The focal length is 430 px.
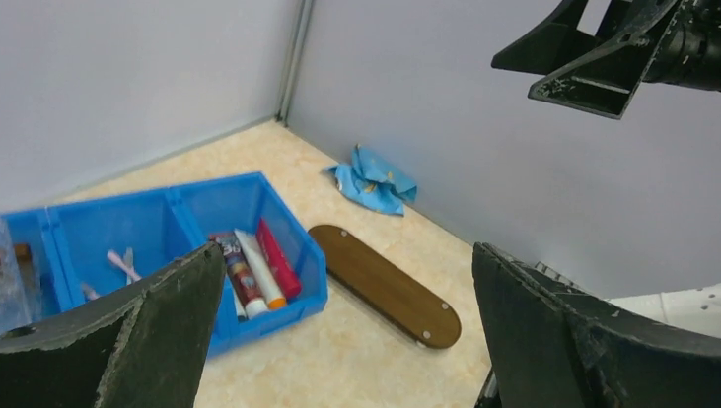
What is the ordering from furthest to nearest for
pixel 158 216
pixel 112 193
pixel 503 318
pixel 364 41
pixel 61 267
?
pixel 364 41 → pixel 112 193 → pixel 158 216 → pixel 61 267 → pixel 503 318

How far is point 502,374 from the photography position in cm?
12.2

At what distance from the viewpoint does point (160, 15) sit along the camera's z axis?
688 millimetres

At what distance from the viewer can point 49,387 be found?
62 millimetres

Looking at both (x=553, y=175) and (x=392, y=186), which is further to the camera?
(x=392, y=186)

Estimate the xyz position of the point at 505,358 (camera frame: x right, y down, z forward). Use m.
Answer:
(0.040, 0.043, 0.119)

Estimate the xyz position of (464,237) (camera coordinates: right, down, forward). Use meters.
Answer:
(0.242, 0.077, 1.011)

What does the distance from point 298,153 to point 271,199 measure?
32.8 cm

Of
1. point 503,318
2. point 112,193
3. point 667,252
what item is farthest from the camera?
point 667,252

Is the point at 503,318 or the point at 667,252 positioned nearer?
the point at 503,318

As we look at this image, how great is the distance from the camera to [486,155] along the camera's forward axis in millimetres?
905

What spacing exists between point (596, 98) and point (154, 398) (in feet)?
1.275

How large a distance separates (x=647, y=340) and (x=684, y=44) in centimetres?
42.1

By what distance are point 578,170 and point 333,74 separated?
573mm

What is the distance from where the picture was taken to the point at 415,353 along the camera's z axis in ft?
2.174

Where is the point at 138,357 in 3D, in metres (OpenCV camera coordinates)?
(-0.047, 0.032, 0.088)

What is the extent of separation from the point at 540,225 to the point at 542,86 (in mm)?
606

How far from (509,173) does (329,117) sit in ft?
1.488

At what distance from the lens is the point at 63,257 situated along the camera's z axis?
47.5 cm

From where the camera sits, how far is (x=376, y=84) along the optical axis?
3.185 feet

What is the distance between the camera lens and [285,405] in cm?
54.2

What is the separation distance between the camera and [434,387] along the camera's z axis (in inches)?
24.76

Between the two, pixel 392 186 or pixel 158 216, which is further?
pixel 392 186
